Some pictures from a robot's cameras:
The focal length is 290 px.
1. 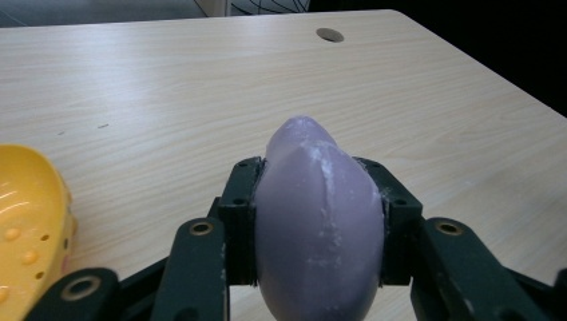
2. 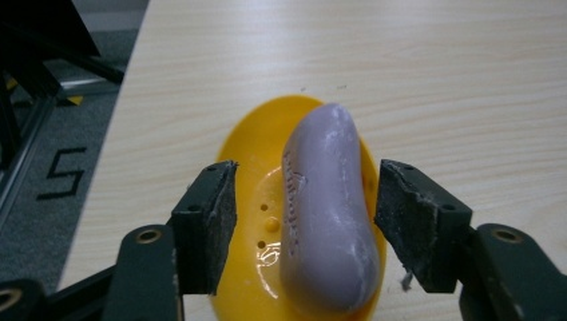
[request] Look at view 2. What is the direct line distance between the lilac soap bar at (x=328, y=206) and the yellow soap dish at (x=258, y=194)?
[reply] About 6.6 cm.
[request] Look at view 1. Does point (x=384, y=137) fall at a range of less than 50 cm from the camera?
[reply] Yes.
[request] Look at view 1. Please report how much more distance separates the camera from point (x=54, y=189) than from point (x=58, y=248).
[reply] About 3.9 cm.
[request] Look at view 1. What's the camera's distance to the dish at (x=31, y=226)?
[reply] About 18.8 cm.
